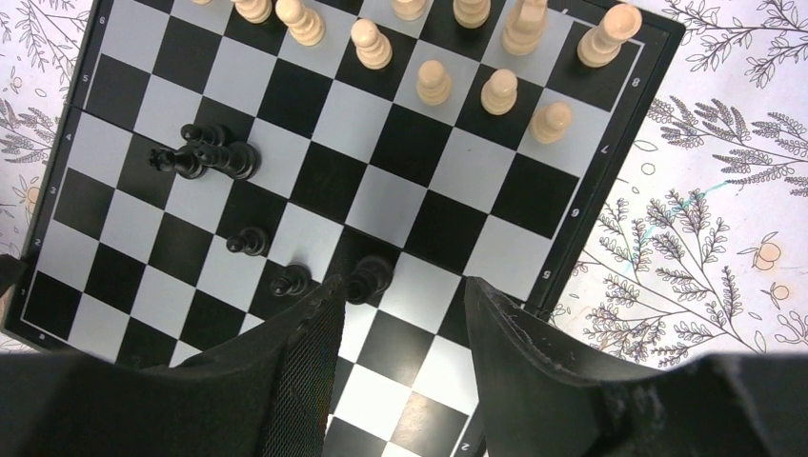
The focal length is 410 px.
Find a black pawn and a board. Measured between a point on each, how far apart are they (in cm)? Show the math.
Black pawn: pixel (372, 275), depth ~ 20.0 cm
Board: pixel (414, 183), depth ~ 20.0 cm
Difference across the image ~ 4.9 cm
Depth difference = 20.0 - 20.0 = 0.0 cm
Distance = sqrt(difference across the image**2 + depth difference**2) = sqrt(4.9**2 + 0.0**2) = 4.9 cm
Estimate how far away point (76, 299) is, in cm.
23.2
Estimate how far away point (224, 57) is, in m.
0.208
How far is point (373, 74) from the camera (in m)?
0.199
